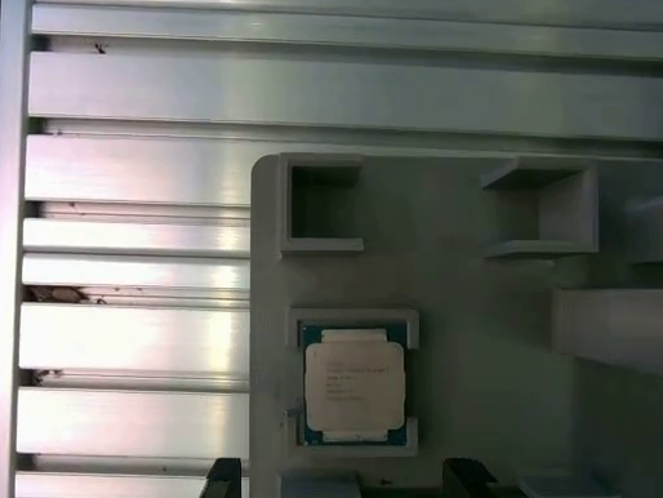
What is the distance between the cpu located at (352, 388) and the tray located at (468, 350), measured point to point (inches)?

2.3 inches

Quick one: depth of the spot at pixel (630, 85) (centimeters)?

25.6 centimeters

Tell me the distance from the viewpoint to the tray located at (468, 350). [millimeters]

236 millimeters

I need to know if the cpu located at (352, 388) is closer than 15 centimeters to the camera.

nope

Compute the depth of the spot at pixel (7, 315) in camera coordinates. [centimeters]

23.0 centimeters

